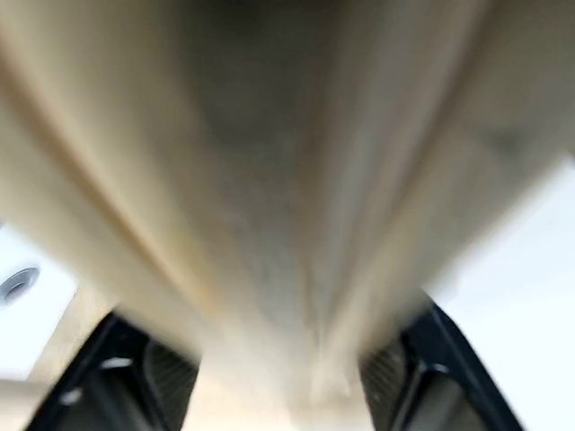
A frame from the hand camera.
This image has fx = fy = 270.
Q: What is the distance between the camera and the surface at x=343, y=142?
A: Its depth is about 8.0 centimetres.
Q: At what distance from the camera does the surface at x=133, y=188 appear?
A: Roughly 9.3 centimetres.
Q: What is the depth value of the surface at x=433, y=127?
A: About 8.0 centimetres.
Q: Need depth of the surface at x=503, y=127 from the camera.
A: It's about 8.7 centimetres away.
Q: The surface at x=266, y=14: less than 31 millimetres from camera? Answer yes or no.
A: No
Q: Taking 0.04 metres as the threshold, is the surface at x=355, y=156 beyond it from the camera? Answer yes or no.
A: Yes
